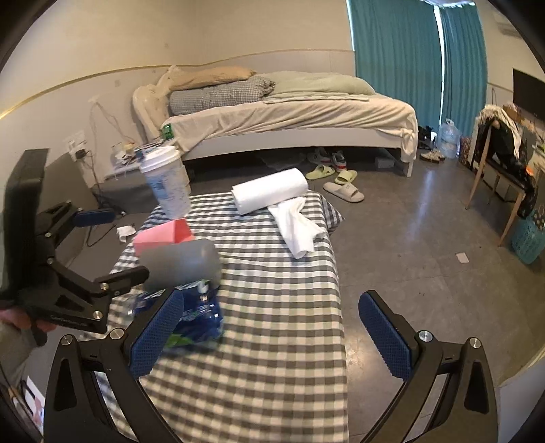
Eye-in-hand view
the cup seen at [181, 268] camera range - 8.9 inches
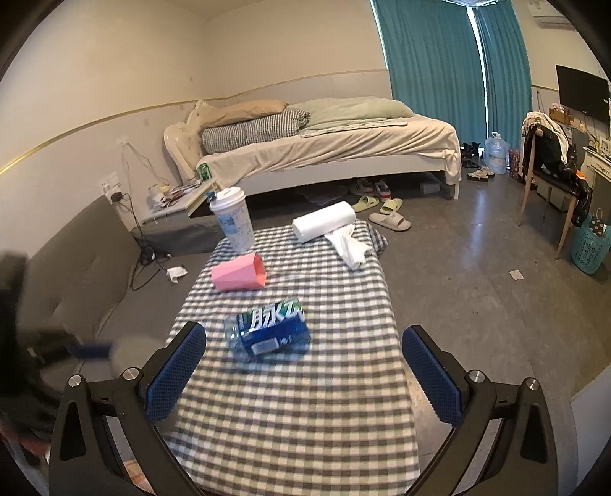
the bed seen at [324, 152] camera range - 57.9 inches
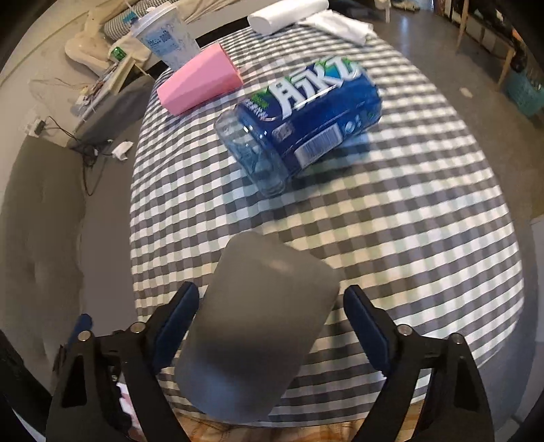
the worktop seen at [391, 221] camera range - 5.3 inches
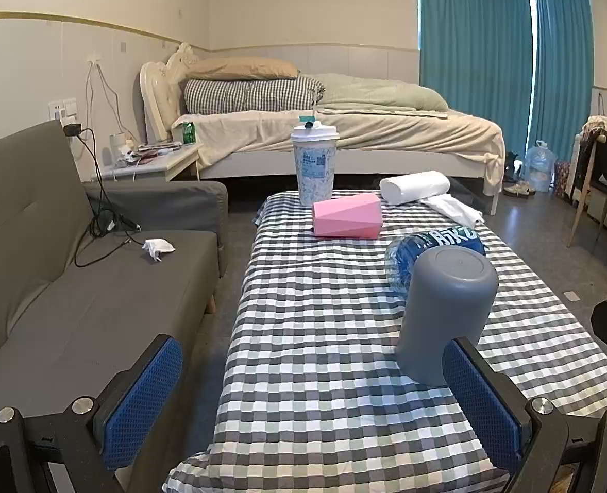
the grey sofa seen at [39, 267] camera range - 26.1 inches
